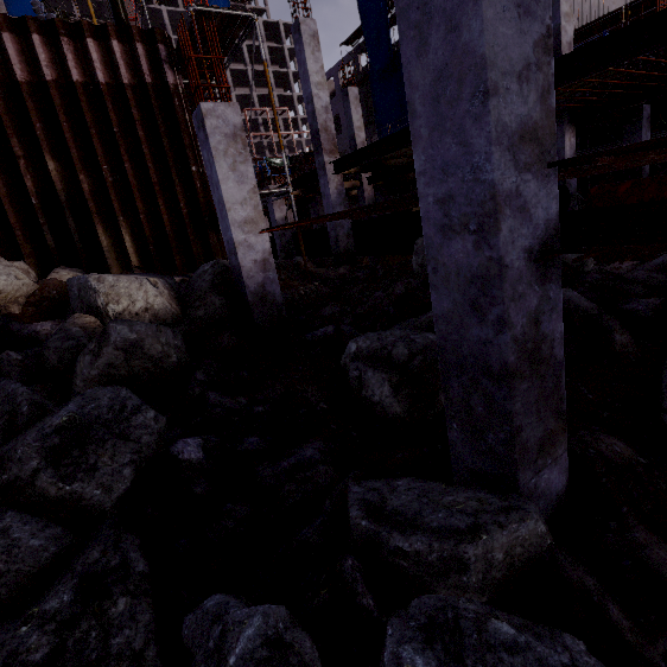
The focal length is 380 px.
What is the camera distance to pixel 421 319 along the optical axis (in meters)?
5.47

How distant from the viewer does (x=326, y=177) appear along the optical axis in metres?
12.4

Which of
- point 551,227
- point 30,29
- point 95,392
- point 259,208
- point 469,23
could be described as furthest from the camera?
point 30,29

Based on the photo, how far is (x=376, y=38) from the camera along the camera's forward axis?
108 feet

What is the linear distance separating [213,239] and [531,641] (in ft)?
34.9

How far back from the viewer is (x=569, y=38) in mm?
9856

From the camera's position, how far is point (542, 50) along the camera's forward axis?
2031 mm

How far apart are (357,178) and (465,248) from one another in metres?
18.3

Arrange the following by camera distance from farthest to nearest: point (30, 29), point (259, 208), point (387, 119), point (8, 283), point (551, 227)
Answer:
point (387, 119) → point (30, 29) → point (8, 283) → point (259, 208) → point (551, 227)

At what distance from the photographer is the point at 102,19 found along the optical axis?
58539 mm

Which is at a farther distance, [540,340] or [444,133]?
[540,340]

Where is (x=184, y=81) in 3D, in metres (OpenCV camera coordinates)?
(-4.65, -7.97, 11.87)

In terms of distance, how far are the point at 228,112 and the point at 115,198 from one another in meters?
4.95

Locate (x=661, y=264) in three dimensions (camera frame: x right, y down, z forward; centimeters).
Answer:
(637, -136, 704)

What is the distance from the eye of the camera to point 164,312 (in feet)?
21.2

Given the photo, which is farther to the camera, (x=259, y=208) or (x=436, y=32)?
(x=259, y=208)

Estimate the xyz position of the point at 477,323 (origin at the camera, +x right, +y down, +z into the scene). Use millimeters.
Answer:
(932, -71, 2400)

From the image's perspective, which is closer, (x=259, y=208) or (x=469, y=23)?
(x=469, y=23)

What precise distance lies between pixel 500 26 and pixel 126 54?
34.6ft

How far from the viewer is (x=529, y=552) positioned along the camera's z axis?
208 cm

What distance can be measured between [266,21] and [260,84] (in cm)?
992

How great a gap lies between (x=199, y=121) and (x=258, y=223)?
1752 mm

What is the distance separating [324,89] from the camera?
11826mm
